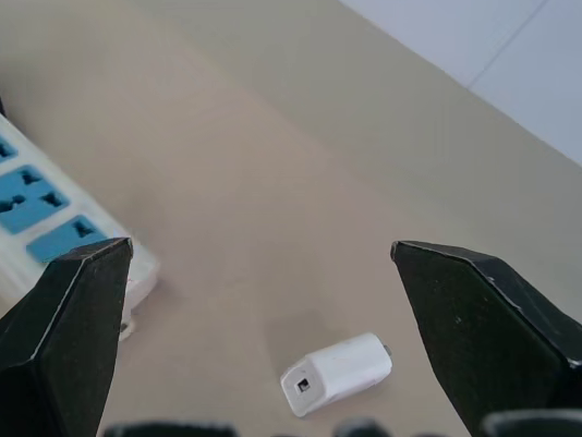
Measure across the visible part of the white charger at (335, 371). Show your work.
Physical span ≈ 2.8 cm
Opposite edges: (326, 348), (346, 396)
Apparent span = √((346 - 326)² + (396 - 348)²) = 52 px
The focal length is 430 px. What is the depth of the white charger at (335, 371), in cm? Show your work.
Depth = focal length · physical span / apparent span = 430 · 2.8 / 52 = 23.2 cm
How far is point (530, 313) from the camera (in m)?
0.063
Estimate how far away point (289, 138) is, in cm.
41.7
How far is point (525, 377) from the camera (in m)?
0.062
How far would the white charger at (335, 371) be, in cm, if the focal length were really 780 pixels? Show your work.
Depth = focal length · physical span / apparent span = 780 · 2.8 / 52 = 42.0 cm
